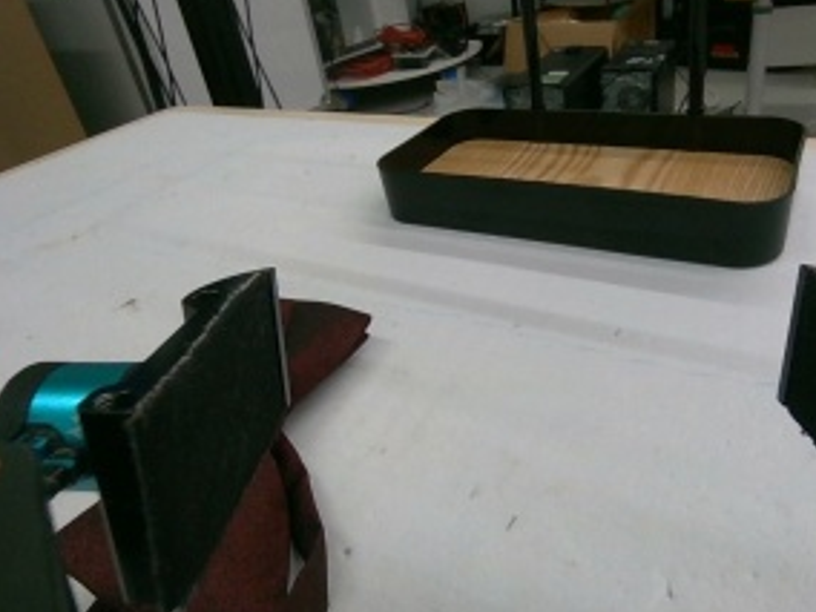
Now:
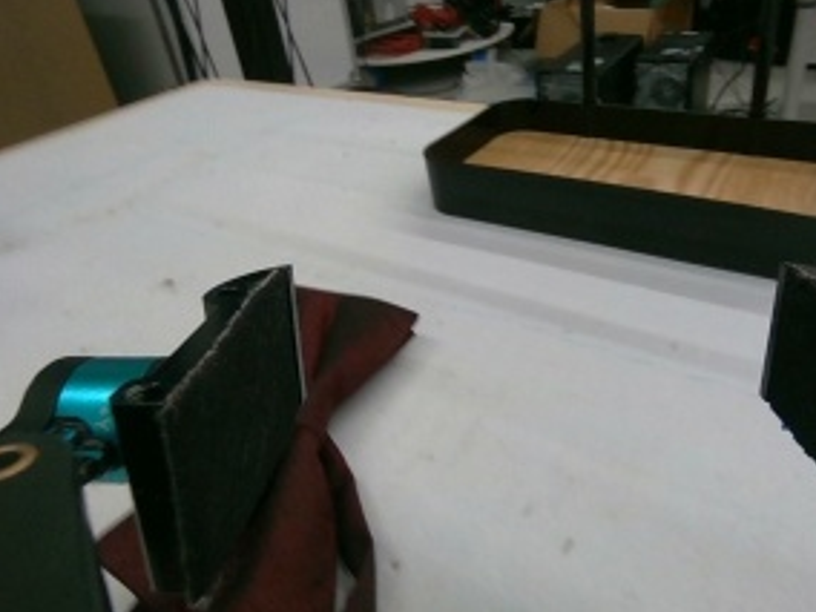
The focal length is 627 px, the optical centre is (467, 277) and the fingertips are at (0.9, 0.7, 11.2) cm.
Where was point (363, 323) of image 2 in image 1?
[317, 327]
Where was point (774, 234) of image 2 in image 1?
[712, 222]
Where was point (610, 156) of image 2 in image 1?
[560, 159]
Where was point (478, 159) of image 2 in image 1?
[433, 168]
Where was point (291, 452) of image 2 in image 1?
[260, 454]
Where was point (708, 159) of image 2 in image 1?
[652, 156]
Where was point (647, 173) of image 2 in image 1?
[595, 173]
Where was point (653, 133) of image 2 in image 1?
[601, 135]
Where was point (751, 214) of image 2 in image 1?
[691, 204]
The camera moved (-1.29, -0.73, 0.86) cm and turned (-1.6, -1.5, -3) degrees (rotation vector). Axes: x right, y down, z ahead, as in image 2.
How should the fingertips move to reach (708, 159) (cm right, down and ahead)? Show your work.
Match in image 1: (652, 156)
Lens distortion: small
Without the rotation = (652, 156) rotated by (1.6, 1.5, 3) degrees = (678, 147)
Parallax in x = 678 - 708 = -30 px
Pixels from centre = 678 - 467 = 211 px
Depth = (focal length * move right - pixels from centre * move ahead) / parallax = (627 * (-1.29) - 211 * 0.86) / (-30) = (-808.83 - 181.46) / (-30) = -990.29 / (-30) = 33.0 cm
Right of the camera = (x - centre x) * depth / focal length = (708 - 467) * 33.0 / 627 = 12.7 cm
Down from the camera = (y - centre y) * depth / focal length = (159 - 277) * 33.0 / 627 = -6.2 cm
Offset = (right, down, depth) - fingertips = (12.7, -6.2, 33.0) - (0.9, 0.7, 11.2) = (11.8, -6.9, 21.8) cm
Would the fingertips close on that exact spot? no
